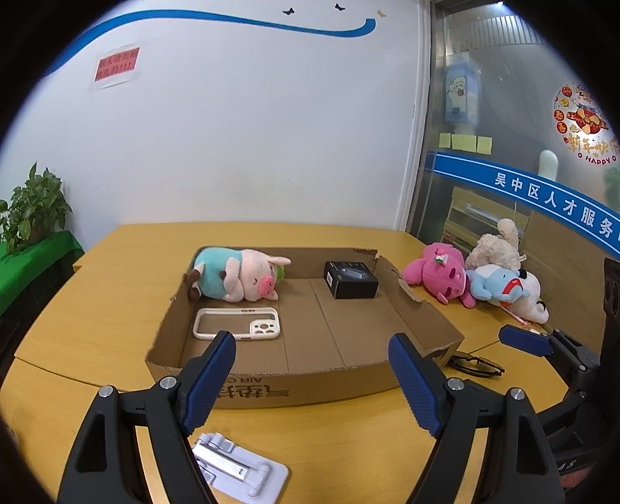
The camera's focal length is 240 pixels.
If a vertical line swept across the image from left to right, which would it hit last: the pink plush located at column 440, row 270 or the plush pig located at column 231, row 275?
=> the pink plush
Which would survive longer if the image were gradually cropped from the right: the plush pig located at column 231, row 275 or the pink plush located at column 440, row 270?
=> the plush pig
